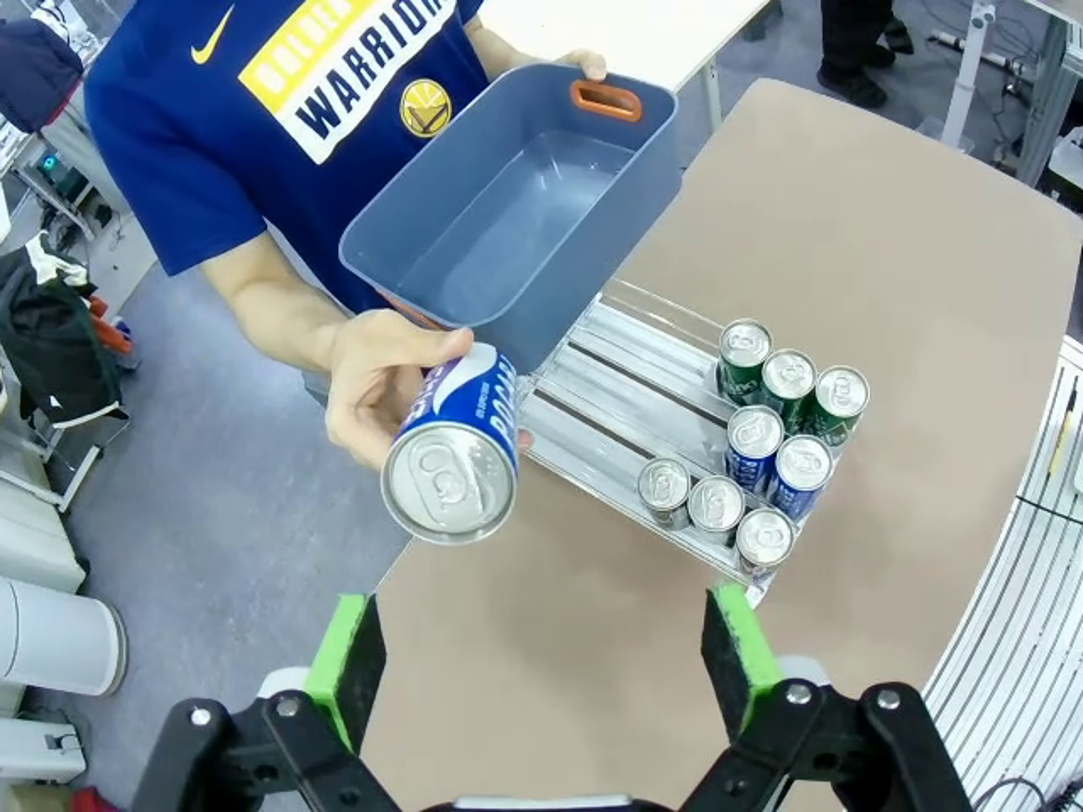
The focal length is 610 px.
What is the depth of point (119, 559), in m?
1.968
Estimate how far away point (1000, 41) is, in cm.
184.2
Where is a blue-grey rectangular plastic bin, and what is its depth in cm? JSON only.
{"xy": [498, 232], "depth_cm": 58.3}
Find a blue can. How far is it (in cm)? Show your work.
Pixel: (753, 432)
Endpoints: (728, 448), (776, 450)
Span in pixels = √((776 − 728)² + (450 − 448)²) = 48 px
Actual span ≈ 4.3 cm
Depth = focal length × actual span ÷ span in pixels = 610 × 4.3 ÷ 48 = 54.6 cm
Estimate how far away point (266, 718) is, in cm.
8.5
